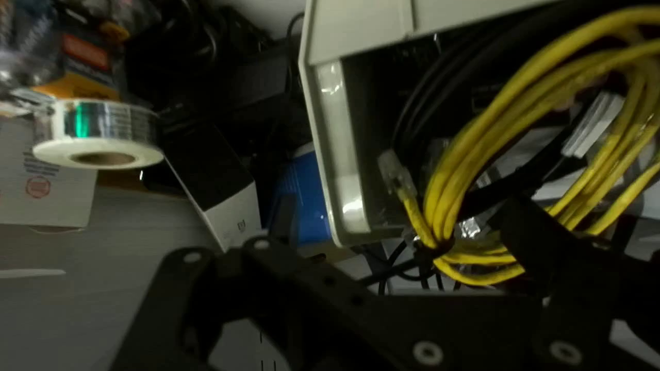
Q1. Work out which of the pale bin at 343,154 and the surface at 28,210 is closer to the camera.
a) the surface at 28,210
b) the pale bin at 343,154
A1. b

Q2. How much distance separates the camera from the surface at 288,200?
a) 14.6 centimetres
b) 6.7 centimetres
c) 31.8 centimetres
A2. a

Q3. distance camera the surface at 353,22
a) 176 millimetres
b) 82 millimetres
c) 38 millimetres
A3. a

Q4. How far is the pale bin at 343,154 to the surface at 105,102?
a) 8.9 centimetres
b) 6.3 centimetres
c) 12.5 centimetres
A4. c

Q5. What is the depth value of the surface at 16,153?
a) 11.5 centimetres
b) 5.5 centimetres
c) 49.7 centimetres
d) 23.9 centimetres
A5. d

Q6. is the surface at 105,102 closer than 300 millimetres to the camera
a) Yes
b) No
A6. a

